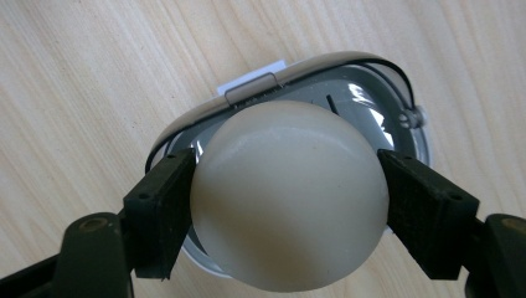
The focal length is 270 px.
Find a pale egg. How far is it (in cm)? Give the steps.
Position in the image: (288, 196)
Endpoints: (191, 196), (388, 196)
Span in pixels = 388 − 191 = 197 px
True span ≈ 6.0 cm
Distance = focal length × true span / span in pixels = 270 × 6.0 / 197 = 8.2 cm
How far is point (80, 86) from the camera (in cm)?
17.1
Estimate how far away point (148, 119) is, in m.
0.175
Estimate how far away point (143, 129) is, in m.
0.176
